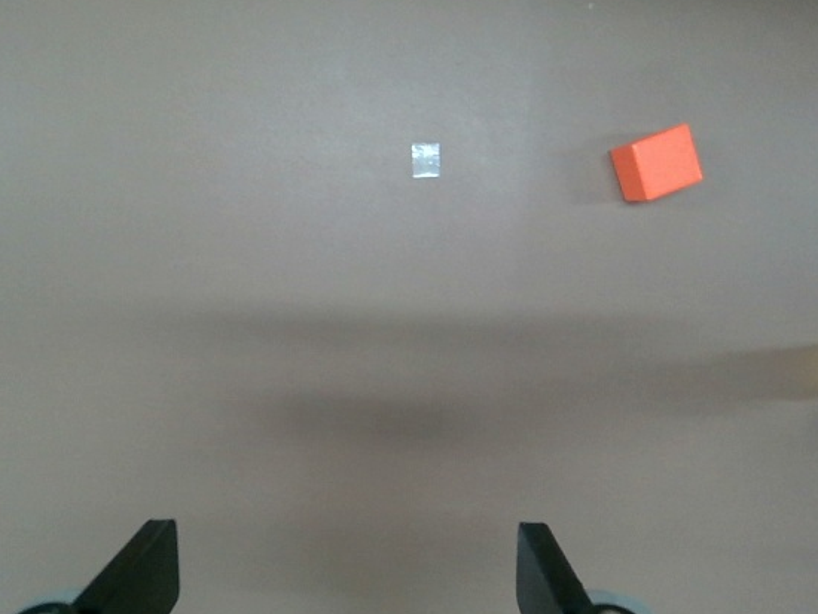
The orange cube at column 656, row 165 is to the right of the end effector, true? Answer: yes
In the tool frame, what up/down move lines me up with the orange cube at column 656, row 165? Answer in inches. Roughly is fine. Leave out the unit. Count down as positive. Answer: -6
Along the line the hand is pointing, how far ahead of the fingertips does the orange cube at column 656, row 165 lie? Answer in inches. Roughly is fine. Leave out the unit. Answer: 13
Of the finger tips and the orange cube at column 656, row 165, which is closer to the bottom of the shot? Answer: the finger tips
